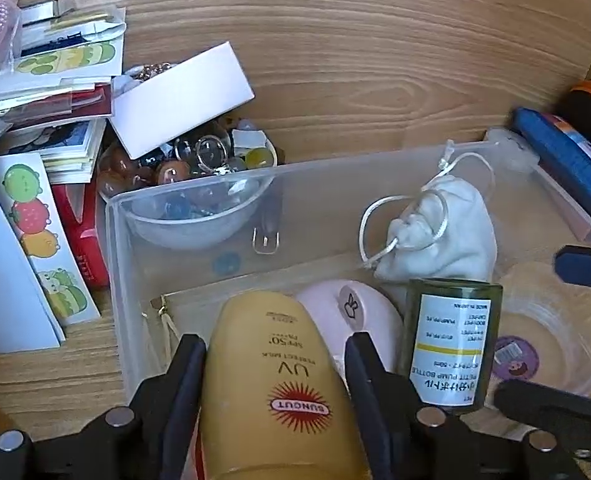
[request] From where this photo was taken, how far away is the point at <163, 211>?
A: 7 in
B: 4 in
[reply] A: 7 in
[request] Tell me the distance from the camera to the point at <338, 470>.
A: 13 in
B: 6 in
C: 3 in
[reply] C: 3 in
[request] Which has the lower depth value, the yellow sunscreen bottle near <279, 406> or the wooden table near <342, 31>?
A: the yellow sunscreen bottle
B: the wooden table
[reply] A: the yellow sunscreen bottle
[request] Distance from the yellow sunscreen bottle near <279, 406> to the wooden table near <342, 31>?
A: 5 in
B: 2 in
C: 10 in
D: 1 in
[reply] C: 10 in
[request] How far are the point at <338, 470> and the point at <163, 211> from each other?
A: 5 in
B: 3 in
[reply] A: 5 in
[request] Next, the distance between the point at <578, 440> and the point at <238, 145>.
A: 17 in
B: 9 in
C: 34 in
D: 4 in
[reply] B: 9 in
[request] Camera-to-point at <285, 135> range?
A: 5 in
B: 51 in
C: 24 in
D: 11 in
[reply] D: 11 in
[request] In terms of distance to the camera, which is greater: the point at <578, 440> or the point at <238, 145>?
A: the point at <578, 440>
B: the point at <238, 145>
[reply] B: the point at <238, 145>
